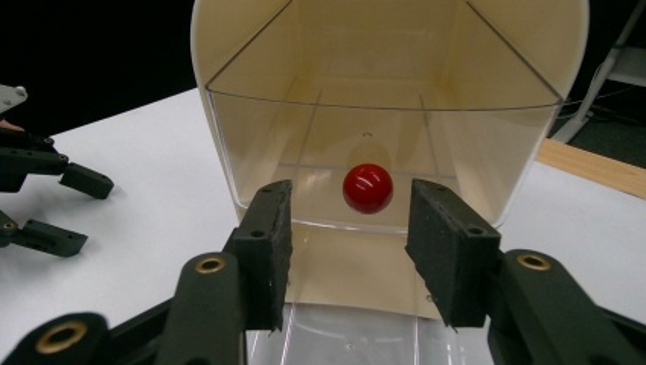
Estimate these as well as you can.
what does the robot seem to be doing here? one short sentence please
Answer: it seems to be reaching toward a container to grab a small red ball.
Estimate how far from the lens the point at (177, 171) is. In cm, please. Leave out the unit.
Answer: 36
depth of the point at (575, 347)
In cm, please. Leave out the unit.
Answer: 5
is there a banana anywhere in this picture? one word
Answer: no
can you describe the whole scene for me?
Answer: a dark two-fingered gripper points at a cream-coloured container with a clear front, and a shiny red ball sits between the fingertips in view. the container is on a white table, with another dark gripper off to the left. the background is mostly dark, with a strip of wood on the right.
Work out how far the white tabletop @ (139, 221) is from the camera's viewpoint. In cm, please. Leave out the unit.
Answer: 30
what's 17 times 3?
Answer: it's 51
